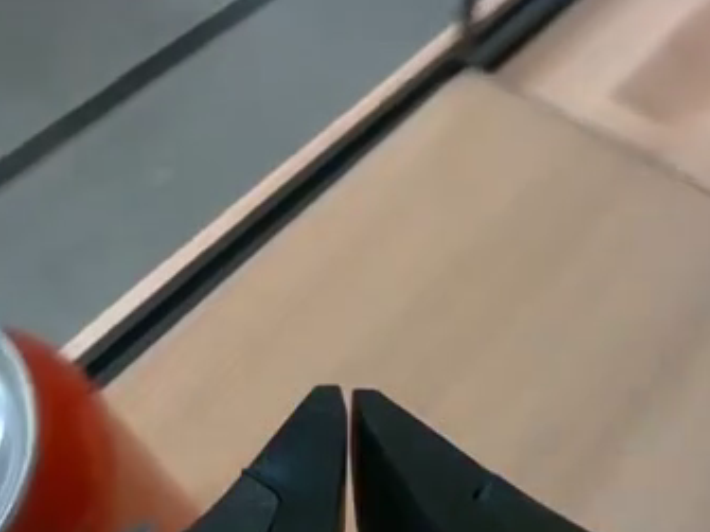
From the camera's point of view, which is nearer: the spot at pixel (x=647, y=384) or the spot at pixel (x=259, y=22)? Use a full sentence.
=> The spot at pixel (x=647, y=384) and the spot at pixel (x=259, y=22) differ in depth, and the closer of them is the spot at pixel (x=647, y=384).
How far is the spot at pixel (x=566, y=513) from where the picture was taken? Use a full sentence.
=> The range from the camera to the spot at pixel (x=566, y=513) is 209 mm.
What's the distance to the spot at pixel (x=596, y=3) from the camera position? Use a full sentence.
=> As far as I can tell, the spot at pixel (x=596, y=3) is 405 mm from the camera.
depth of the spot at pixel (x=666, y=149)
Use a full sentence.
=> The spot at pixel (x=666, y=149) lies at roughly 344 mm from the camera.
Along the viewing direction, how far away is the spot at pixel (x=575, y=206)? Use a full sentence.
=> From the viewpoint of this photo, the spot at pixel (x=575, y=206) is 270 mm away.
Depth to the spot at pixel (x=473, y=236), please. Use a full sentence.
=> In camera coordinates, the spot at pixel (x=473, y=236) has a depth of 264 mm.
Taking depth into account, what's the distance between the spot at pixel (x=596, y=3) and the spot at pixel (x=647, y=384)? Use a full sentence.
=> A string stretched from the spot at pixel (x=596, y=3) to the spot at pixel (x=647, y=384) would measure 257 mm.
